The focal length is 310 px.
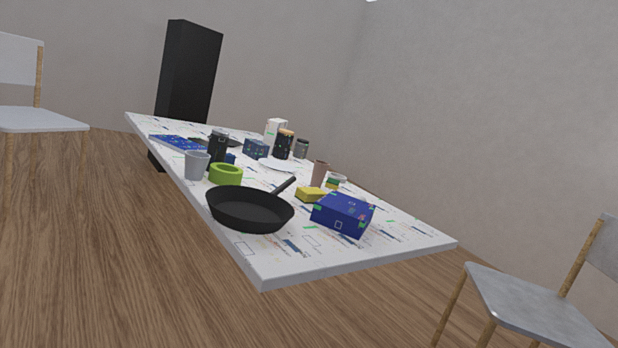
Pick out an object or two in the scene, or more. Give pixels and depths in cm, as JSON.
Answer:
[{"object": "cup", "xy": [195, 164], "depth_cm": 96.0}, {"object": "sponge", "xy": [332, 184], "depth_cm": 133.4}, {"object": "pan", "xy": [250, 208], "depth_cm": 89.1}]

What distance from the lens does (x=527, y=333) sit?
0.99 m

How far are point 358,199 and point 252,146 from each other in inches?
24.92

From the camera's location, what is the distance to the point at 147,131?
4.656 feet

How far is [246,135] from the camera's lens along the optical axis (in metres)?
2.02

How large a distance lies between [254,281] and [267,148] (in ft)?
3.05

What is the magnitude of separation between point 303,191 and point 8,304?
110.8 cm

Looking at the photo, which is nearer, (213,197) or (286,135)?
(213,197)

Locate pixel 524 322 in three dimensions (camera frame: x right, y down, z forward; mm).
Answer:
(709, 489, 1021)

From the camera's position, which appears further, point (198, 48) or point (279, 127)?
point (198, 48)

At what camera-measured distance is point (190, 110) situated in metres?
2.66

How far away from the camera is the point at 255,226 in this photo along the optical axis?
729 millimetres

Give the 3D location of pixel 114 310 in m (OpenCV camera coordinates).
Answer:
(-0.746, 0.522, 1.189)

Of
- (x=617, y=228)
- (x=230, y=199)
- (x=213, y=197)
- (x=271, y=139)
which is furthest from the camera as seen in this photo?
(x=271, y=139)

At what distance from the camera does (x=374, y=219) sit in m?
1.11

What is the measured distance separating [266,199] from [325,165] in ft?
1.28

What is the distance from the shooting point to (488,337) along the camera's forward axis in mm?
1042

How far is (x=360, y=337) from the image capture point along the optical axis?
1.42 metres
